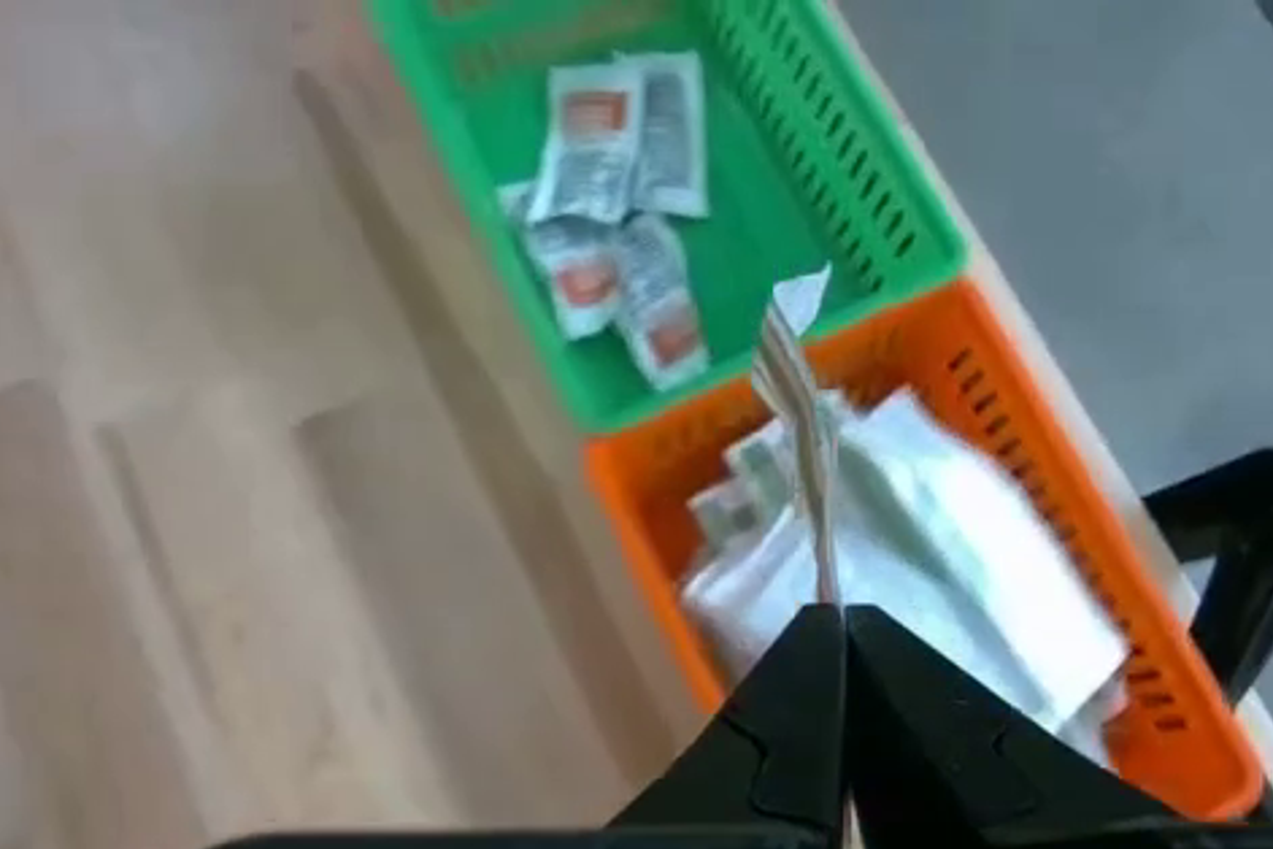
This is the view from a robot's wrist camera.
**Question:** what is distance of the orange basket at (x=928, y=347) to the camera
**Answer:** About 24.8 cm.

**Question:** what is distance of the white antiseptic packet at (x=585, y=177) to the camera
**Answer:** About 27.4 cm.

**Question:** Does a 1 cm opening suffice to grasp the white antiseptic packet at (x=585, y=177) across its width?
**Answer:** No.

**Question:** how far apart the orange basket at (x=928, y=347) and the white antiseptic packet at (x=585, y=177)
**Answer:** About 12.1 cm.

